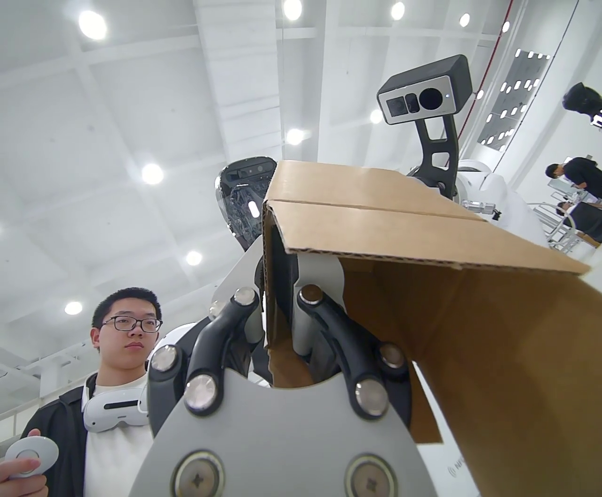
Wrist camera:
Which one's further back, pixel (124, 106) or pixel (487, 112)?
pixel (487, 112)
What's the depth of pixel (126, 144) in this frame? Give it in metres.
3.92
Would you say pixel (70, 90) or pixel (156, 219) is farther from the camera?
pixel (156, 219)
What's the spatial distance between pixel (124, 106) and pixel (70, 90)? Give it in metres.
0.79
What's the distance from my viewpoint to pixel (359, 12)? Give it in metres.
3.69
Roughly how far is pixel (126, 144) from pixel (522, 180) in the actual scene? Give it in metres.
9.39
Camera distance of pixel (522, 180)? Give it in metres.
5.56
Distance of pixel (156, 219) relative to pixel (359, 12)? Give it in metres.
5.62
